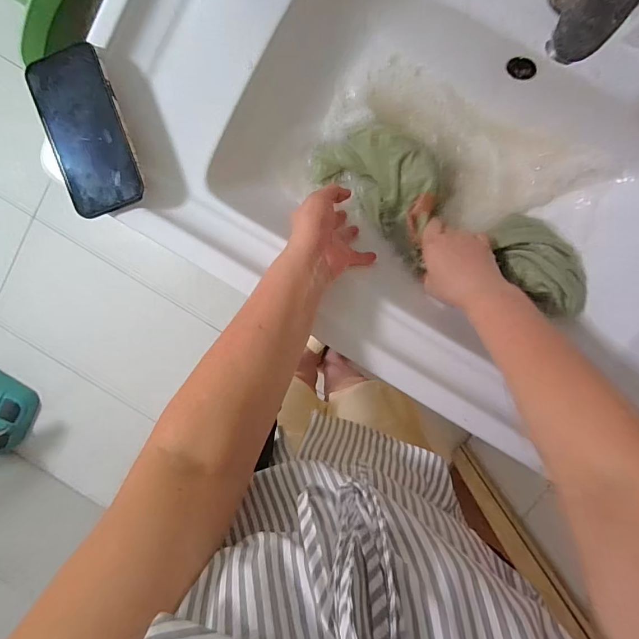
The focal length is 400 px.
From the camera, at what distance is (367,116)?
505 mm

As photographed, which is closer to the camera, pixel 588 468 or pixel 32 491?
pixel 588 468

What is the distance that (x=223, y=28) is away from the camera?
0.415 metres

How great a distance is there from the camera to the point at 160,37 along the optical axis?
40.2 cm

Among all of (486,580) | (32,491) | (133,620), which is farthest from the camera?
(32,491)

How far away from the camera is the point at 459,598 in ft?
0.733

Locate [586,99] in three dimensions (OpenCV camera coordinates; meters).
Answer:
(0.284, -0.239, 0.457)

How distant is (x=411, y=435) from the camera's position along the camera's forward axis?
645 mm

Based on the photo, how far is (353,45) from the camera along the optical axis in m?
0.477

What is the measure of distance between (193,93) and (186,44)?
0.050m

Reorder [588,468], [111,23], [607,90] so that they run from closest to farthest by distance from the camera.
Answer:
[588,468] → [111,23] → [607,90]

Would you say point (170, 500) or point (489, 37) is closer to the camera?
point (170, 500)

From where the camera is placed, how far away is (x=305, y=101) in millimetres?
484

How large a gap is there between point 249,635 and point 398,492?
0.196m

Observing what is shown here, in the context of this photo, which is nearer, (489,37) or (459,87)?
(489,37)

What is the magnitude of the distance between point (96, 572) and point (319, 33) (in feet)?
1.745

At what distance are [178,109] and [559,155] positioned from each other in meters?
0.451

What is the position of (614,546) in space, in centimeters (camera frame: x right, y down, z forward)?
(17.8, 13.8, 27.4)

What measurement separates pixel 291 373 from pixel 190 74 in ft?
1.126

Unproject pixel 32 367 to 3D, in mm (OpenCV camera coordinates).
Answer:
(-1066, 178, 1411)

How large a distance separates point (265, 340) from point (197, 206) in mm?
196

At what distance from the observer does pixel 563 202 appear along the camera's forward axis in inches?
21.42

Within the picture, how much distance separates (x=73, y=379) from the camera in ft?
4.823
